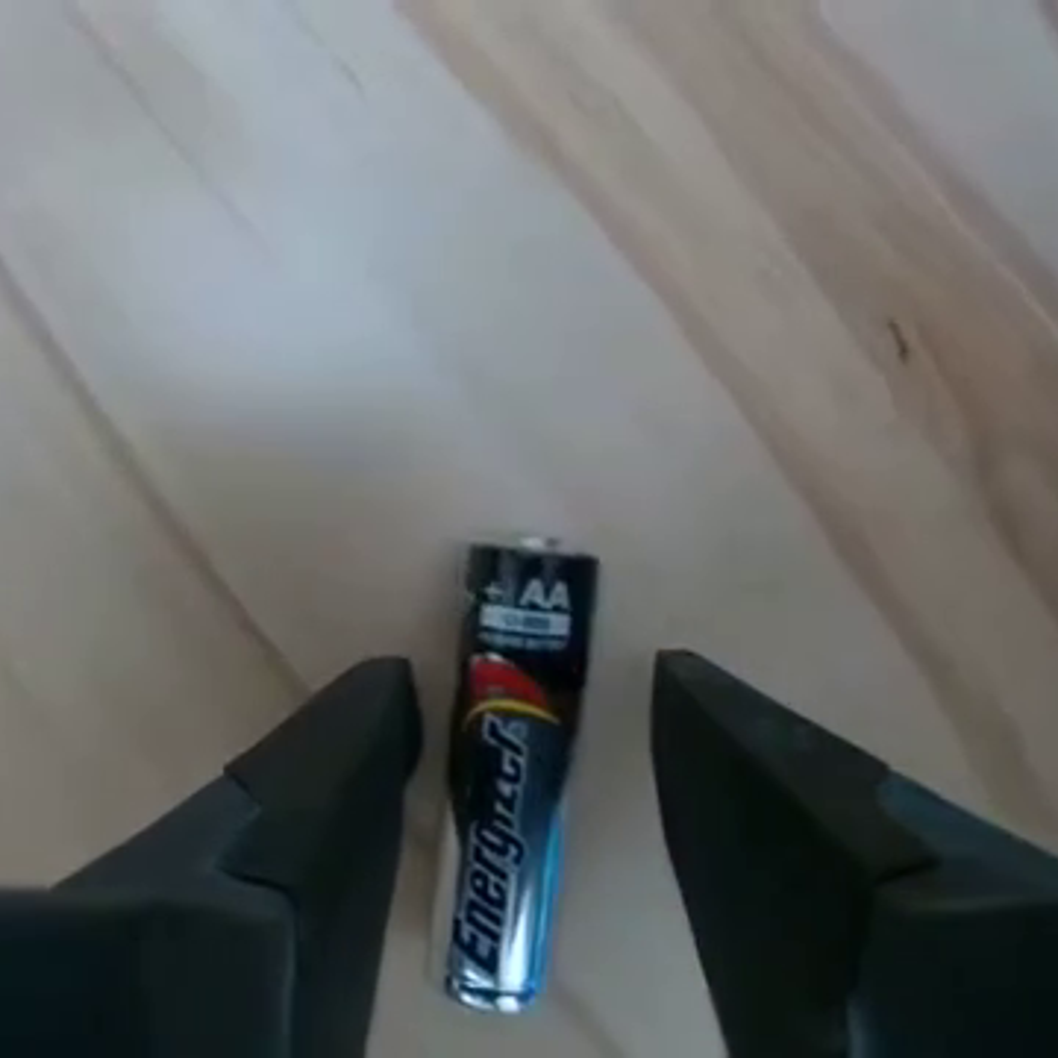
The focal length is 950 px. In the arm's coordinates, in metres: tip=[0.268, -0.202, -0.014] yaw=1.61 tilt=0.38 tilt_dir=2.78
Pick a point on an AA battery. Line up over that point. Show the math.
AA battery: pixel (506, 771)
Where the gripper would land: (517, 696)
Error right in the picture ≈ -0.006 m
Error up in the picture ≈ -0.004 m
Picture right, in the arm's axes = (cos(yaw), sin(yaw)) = (cos(1.61), sin(1.61)) = (-0.039, 0.999)
Picture up, in the arm's axes = (-sin(yaw), cos(yaw)) = (-0.999, -0.039)
Move = error right × picture right + error up × picture up = -0.006 × (-0.039, 0.999) + (-0.004) × (-0.999, -0.039) = (0.004, -0.006) m
Target = tip + move = (0.268, -0.202) + (0.004, -0.006) = (0.272, -0.208) m
Length of the move = √(0.004² + (-0.006)²) = 0.007 m
Already lined up (within 0.02 m)? 0.007 < 0.02, so yes
